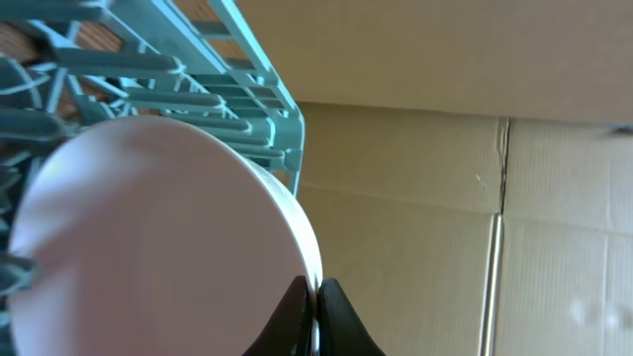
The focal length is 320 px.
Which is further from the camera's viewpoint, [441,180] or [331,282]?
[441,180]

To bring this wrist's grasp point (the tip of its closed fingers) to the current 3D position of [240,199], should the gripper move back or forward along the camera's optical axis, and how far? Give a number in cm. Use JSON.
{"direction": "forward", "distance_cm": 1.9}

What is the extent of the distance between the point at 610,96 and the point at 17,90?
2.233 feet

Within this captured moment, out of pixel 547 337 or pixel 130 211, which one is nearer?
pixel 130 211

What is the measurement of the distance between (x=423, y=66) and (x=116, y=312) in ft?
1.598

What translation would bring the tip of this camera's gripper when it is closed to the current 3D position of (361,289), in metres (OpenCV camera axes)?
(0.098, 0.195, 0.561)

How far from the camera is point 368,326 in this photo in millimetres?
639

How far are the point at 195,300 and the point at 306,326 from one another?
0.067 metres

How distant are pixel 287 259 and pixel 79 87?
193mm

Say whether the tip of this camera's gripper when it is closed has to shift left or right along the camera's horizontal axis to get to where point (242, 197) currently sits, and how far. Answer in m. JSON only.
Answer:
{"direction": "left", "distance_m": 0.025}

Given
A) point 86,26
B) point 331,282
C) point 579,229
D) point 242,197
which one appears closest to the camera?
point 331,282

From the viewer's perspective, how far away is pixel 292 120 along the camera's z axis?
41.6cm

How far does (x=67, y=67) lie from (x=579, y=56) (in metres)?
0.538

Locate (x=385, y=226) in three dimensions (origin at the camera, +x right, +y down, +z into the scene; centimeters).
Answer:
(15.1, 10.6, 67.6)

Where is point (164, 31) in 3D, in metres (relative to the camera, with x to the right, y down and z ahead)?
(-0.107, -0.105, 0.229)

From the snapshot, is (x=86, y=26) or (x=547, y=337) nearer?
(x=86, y=26)

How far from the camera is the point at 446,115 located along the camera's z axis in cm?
70.6

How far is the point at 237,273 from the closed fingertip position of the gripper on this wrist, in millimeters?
37

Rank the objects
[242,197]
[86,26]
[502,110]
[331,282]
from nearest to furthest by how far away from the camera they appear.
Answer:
[331,282], [242,197], [86,26], [502,110]

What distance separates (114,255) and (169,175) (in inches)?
1.59

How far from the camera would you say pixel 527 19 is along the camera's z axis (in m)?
0.351

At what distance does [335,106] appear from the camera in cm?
74.2

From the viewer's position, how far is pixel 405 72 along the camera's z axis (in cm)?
51.2

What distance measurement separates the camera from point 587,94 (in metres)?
0.486

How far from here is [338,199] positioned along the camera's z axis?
700 mm

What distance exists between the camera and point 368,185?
69.8 cm

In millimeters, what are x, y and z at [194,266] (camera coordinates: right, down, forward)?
(-45, 34, 122)
